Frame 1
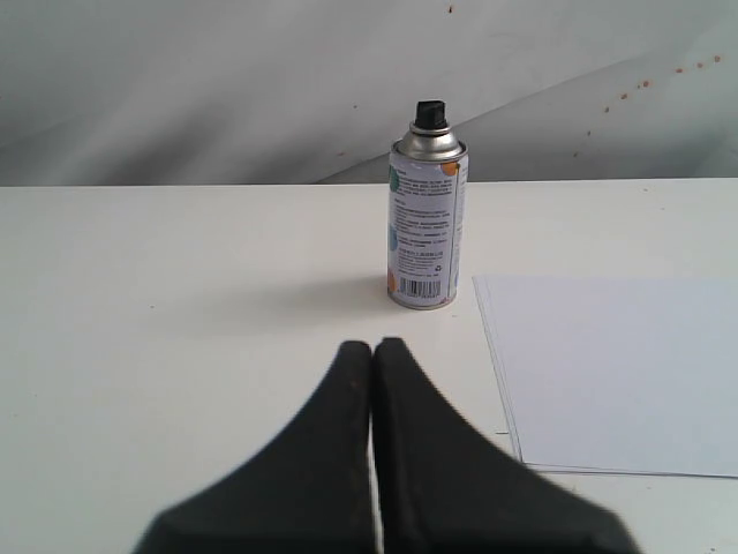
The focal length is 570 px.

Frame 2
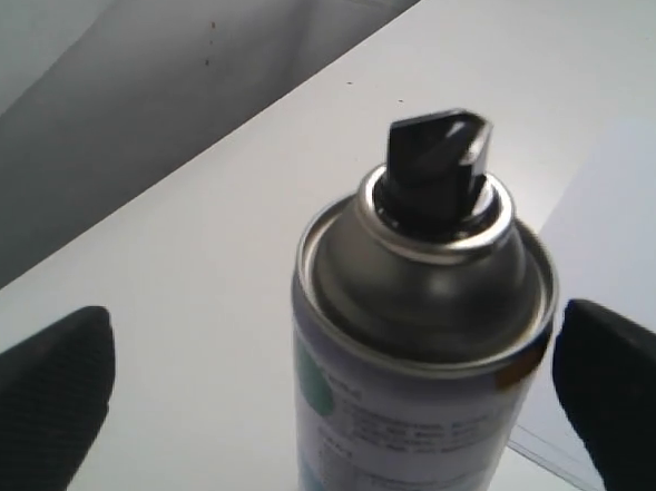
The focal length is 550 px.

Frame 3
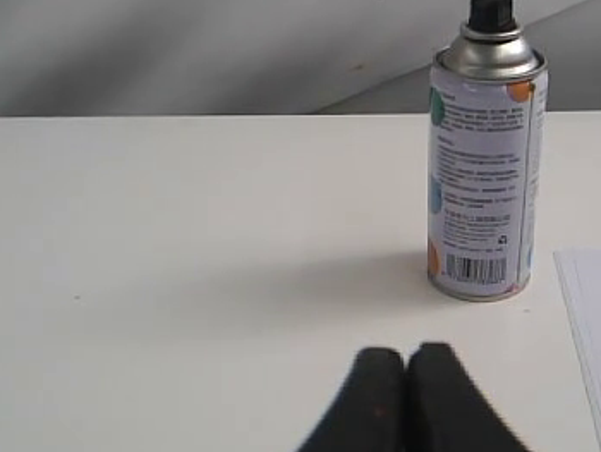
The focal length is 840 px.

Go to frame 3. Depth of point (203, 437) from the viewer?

Estimated at 0.390 metres.

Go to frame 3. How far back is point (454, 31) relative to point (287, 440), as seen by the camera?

Point (454, 31) is farther by 0.371 metres.

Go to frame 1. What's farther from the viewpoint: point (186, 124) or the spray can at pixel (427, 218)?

The farther one is point (186, 124).

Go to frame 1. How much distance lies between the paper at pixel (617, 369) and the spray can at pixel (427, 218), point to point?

approx 0.172 metres

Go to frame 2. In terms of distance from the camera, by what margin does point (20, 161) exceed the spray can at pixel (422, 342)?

Looks like 0.270 metres.

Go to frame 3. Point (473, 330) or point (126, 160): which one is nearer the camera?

Pretty sure it's point (473, 330).

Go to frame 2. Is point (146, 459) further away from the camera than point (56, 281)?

nope

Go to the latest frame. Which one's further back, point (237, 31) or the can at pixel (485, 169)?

That would be point (237, 31).

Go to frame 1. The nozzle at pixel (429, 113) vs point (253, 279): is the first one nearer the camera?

yep

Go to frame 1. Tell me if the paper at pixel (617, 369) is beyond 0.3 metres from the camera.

yep

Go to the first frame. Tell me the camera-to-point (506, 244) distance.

0.562 metres or so.

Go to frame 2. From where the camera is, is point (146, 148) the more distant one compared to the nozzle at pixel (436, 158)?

yep

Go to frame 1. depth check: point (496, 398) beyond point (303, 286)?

nope

